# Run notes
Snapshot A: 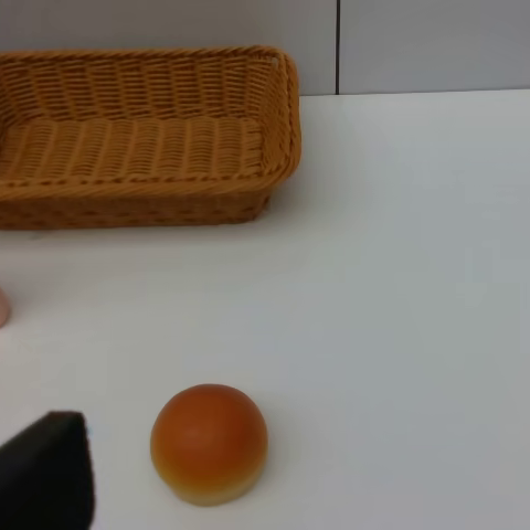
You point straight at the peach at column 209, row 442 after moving 0.065 m left and 0.153 m down.
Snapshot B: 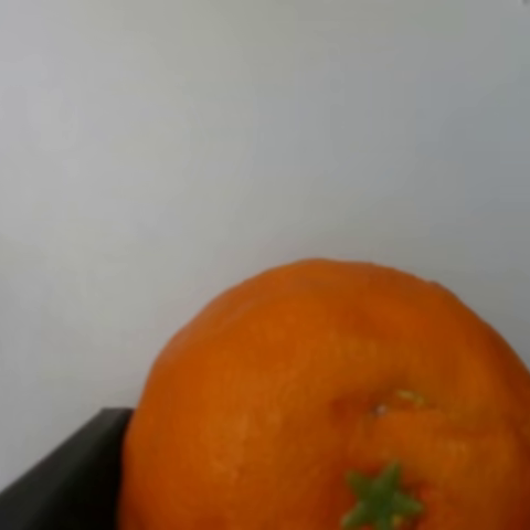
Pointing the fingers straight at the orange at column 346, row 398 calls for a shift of 0.001 m left and 0.021 m up.
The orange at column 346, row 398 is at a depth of 0.094 m.
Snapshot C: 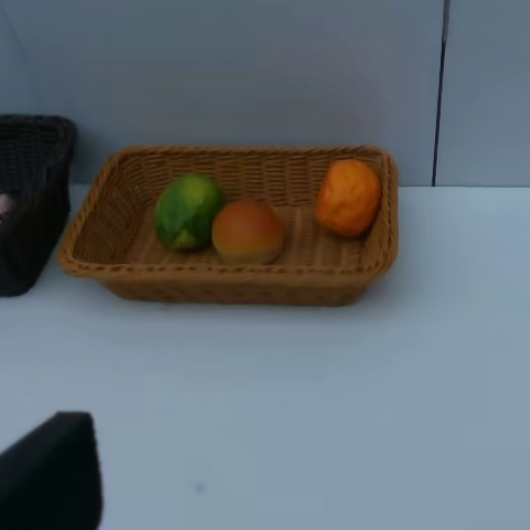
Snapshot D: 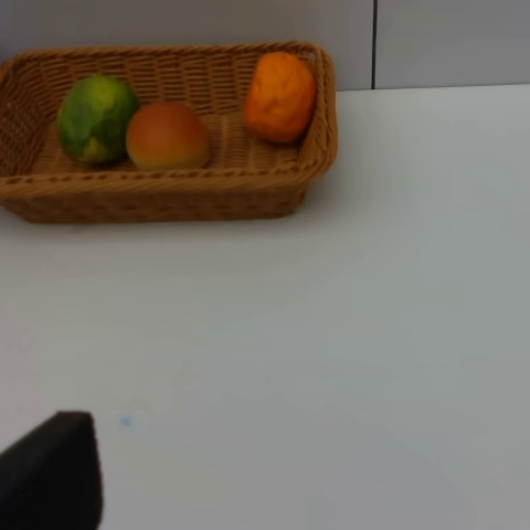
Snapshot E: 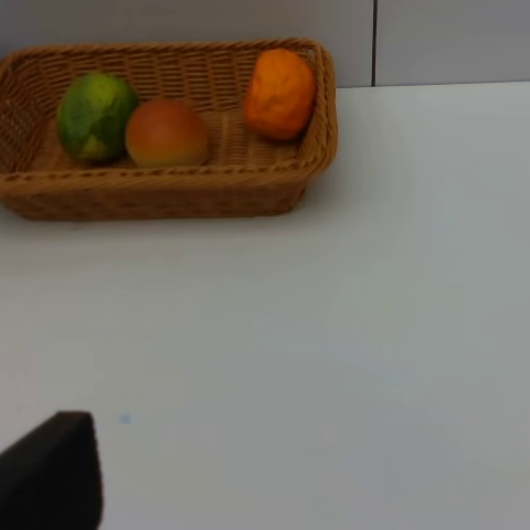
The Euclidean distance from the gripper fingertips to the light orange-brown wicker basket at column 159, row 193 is 0.418 m.
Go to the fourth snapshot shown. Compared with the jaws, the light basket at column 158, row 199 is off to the left.
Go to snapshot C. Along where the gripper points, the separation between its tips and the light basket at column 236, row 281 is 0.406 m.
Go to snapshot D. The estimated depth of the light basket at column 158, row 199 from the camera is 0.513 m.
